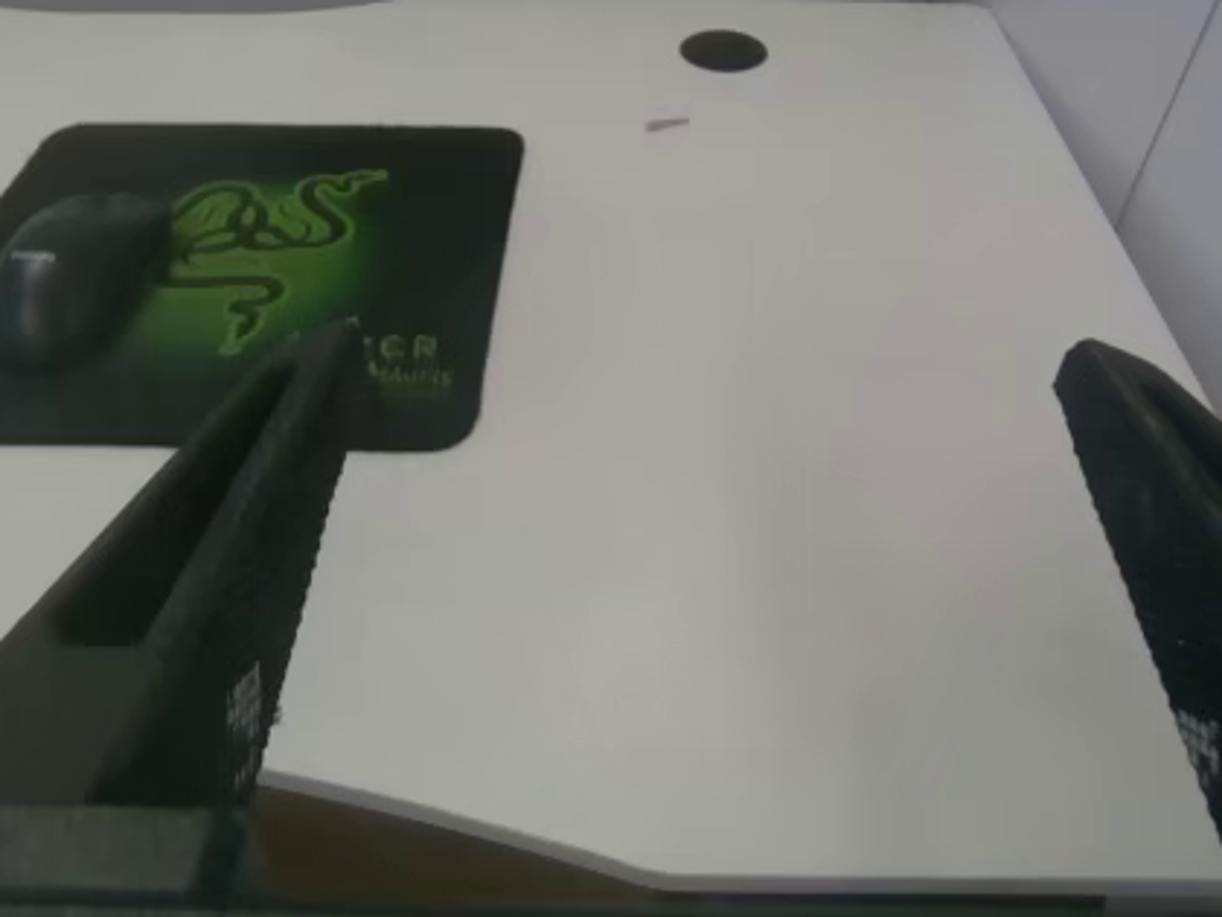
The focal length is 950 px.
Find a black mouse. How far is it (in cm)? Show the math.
Position in the image: (82, 251)
Edges: (15, 365), (121, 195)
Apparent size = sqrt((121 - 15)^2 + (365 - 195)^2) = 200 px
True size: about 9.7 cm
Distance = focal length * true size / apparent size = 950 * 9.7 / 200 = 46.1 cm
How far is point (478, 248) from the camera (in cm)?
47.9
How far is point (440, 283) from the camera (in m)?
0.461
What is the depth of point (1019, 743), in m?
0.301
